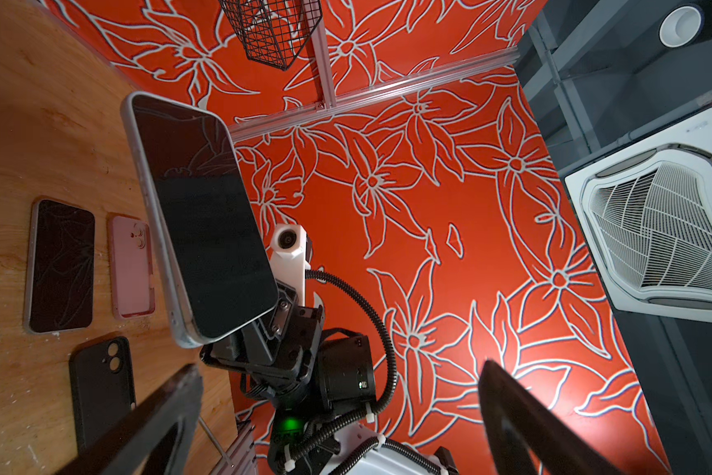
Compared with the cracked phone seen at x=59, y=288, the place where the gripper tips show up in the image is lower.
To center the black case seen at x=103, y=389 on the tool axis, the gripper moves 296 millimeters to the left and 256 millimeters down.
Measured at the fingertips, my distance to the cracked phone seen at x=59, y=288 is 404 millimeters.
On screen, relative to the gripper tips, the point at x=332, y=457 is lower.
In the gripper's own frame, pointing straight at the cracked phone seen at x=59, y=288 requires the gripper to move down.
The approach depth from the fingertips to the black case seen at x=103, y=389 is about 168 millimeters.
